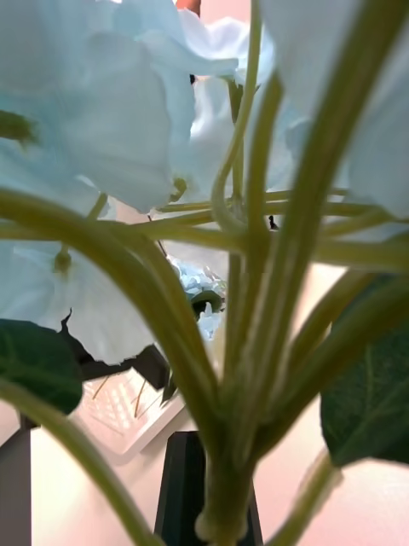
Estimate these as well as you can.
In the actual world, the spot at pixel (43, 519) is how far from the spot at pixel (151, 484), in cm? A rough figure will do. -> Best guess: 23 centimetres.
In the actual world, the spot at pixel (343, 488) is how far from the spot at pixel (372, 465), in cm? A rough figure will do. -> Best guess: 4 centimetres.
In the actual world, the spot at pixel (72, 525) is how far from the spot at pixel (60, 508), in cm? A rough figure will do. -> Best guess: 5 centimetres.
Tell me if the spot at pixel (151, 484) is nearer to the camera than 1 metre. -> yes
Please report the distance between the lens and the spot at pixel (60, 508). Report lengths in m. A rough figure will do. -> 0.55 metres.
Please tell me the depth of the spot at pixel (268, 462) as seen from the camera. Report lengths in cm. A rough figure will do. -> I'd estimate 40 centimetres.
